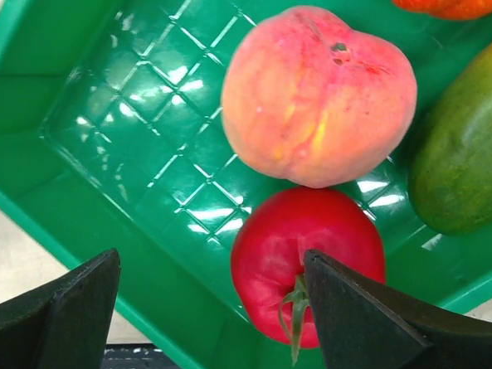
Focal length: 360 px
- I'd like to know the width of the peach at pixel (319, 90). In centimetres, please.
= 7.4
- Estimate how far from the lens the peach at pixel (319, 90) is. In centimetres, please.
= 12.8
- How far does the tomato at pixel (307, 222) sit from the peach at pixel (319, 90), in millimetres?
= 60
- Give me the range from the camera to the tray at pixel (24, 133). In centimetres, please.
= 22.7
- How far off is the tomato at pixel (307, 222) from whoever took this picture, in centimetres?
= 16.2
